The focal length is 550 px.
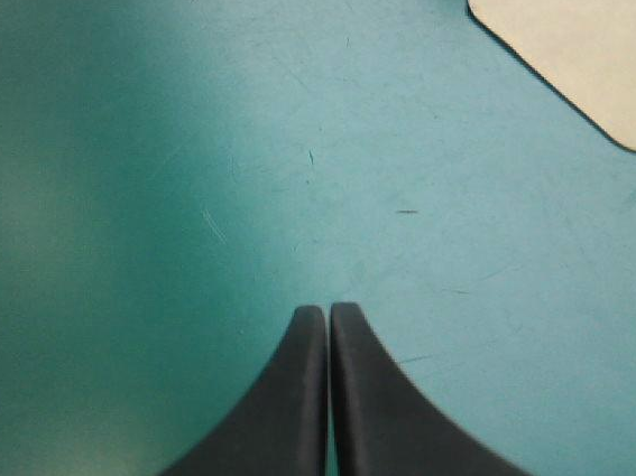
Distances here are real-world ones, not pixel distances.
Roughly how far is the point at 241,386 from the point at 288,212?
7.6 centimetres

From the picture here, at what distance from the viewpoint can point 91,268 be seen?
24.2 centimetres

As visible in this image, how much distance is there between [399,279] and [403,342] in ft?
0.086

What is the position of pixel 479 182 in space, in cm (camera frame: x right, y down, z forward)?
(7.4, -2.6, 25.2)

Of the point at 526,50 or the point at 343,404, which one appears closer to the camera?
the point at 343,404

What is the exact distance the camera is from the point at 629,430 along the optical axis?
0.715ft

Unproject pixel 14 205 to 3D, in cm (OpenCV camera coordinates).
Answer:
(-13.7, -1.5, 25.2)

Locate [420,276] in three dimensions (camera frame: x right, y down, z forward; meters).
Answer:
(0.044, 0.016, 0.239)

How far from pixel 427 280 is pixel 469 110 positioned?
0.088 metres

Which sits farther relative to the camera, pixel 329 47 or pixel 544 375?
pixel 329 47

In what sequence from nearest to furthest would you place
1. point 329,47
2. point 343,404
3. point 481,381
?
point 343,404
point 481,381
point 329,47

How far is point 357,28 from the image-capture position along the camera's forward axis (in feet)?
0.924

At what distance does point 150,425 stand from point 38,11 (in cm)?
21.9

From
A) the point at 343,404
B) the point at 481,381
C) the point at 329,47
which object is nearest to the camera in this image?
the point at 343,404

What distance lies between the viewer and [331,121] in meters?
0.264

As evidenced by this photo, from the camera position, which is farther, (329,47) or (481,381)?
(329,47)

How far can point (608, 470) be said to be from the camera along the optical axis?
214mm

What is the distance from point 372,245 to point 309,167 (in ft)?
0.157

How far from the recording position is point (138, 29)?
0.283 m

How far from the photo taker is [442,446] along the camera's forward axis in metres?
0.069

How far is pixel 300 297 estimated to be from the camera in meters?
0.236

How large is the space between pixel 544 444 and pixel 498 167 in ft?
0.383

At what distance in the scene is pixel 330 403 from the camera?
110mm
